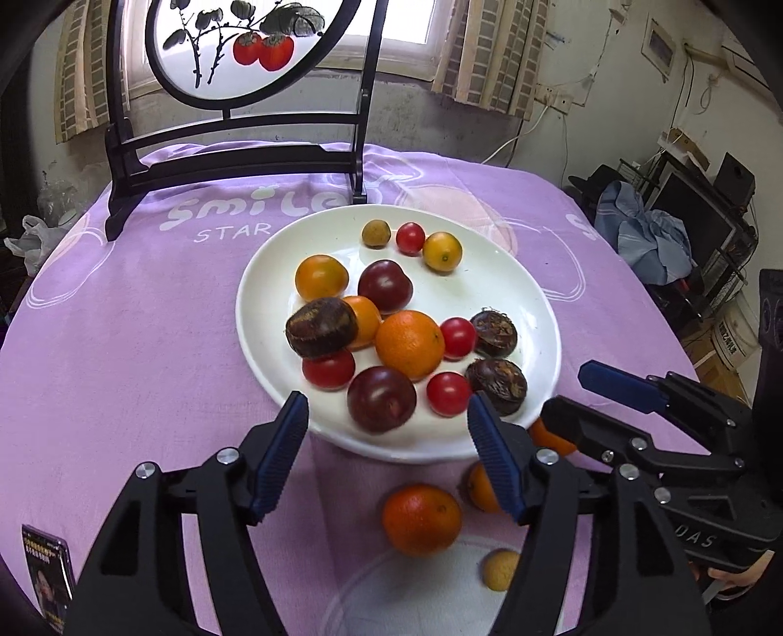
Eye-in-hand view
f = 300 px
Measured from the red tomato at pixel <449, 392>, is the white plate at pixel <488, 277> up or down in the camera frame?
Up.
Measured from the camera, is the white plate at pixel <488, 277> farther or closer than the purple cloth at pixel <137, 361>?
Farther.
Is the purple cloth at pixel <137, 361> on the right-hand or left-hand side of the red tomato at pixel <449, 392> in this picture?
Left.
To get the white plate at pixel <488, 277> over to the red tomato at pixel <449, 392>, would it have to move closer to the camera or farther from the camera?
Closer.
